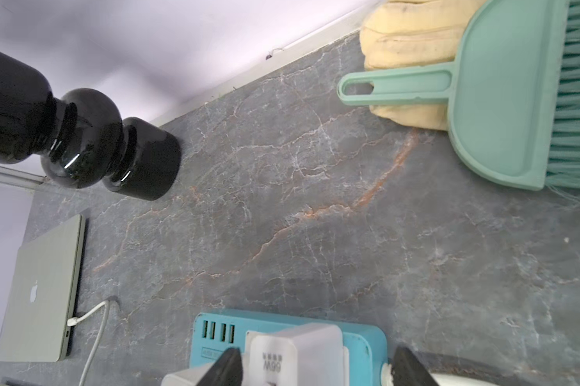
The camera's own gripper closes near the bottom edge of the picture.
(1) Distance between end-effector fingertips and the black plant pot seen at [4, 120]?
Solution: The distance from the fingertips to the black plant pot is 30.9 cm.
(2) Looking at the gripper, is the blue power strip off to its left or its right?
Solution: Relative to the gripper, the blue power strip is on the left.
(3) From the fingertips, how far forward (along the gripper axis) is the blue power strip?
Solution: The fingertips would draw even with the blue power strip after a forward move of 8.7 cm.
